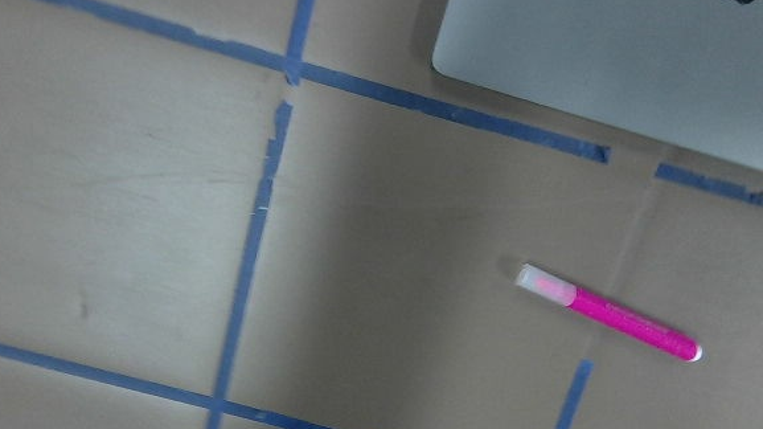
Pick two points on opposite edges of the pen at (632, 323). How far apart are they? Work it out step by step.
True size ≈ 15.5 cm
Edge pixels: (518, 273), (701, 354)
Size in the image = √((701 - 518)² + (354 - 273)²) = 200 px
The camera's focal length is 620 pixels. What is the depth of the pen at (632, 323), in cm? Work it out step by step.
Depth = focal length × true size / size in the image = 620 × 15.5 / 200 = 48.0 cm
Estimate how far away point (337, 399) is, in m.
0.479
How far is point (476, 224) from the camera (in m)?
0.448
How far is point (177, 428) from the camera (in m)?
0.483
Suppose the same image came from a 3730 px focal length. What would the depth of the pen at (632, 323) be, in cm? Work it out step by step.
Depth = focal length × true size / size in the image = 3730 × 15.5 / 200 = 289.1 cm
